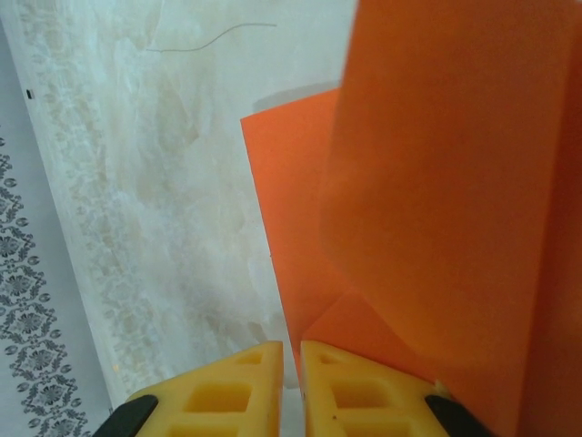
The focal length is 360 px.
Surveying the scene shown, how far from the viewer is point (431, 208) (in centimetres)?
5.8

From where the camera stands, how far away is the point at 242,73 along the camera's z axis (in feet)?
0.30

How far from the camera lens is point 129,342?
0.986 ft

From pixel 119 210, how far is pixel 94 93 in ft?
0.23

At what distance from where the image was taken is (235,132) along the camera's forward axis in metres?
0.10

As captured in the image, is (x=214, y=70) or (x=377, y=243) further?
(x=214, y=70)

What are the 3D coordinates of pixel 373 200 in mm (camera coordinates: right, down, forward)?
(15, -4, 66)

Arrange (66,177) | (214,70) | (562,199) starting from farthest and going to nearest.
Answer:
(66,177) > (214,70) > (562,199)

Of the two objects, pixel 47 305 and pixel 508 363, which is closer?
pixel 508 363

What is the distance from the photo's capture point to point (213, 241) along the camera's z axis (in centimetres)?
12.8

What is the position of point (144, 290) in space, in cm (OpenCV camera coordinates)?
(-9.0, 4.2, 21.9)

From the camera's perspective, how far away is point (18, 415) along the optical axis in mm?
515

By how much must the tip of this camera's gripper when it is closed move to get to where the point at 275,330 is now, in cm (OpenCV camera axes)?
(-0.5, -0.2, 1.6)

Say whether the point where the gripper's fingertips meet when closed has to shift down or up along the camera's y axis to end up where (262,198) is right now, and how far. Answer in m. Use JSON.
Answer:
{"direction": "up", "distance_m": 0.041}

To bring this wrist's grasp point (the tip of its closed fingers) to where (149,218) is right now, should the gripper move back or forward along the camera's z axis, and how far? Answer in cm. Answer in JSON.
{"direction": "forward", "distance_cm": 8.4}

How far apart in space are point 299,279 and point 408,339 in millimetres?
30

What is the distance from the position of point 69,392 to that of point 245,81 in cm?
63.6

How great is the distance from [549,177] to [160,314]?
0.20 meters

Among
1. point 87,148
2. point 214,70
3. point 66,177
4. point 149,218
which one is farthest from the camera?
point 66,177

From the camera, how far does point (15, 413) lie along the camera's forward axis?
514 millimetres

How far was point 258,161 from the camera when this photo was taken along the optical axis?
89 millimetres

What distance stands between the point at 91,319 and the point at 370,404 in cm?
49.6

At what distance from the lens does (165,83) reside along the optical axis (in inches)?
5.02

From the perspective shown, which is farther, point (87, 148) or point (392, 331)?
point (87, 148)

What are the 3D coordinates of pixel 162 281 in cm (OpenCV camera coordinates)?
(-6.7, 3.1, 18.6)

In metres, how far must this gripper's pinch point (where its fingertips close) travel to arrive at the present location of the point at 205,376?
0.03

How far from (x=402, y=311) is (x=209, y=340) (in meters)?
0.11
